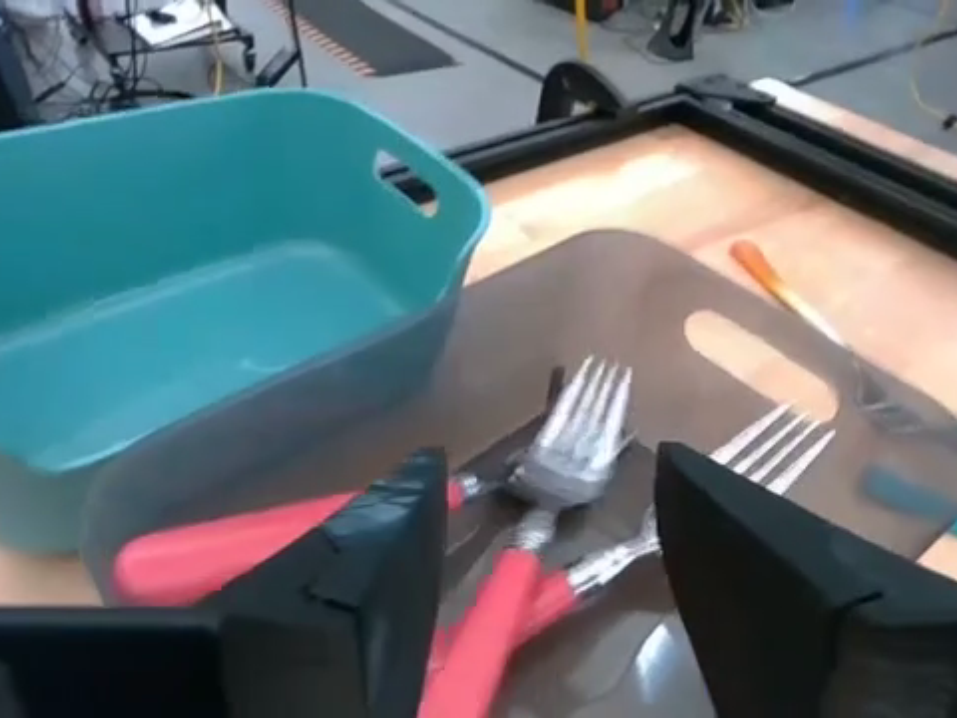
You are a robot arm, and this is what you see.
Q: Fingertips: closer than 30 centimetres to the fork at (563, 475)? (yes/no)
A: Yes.
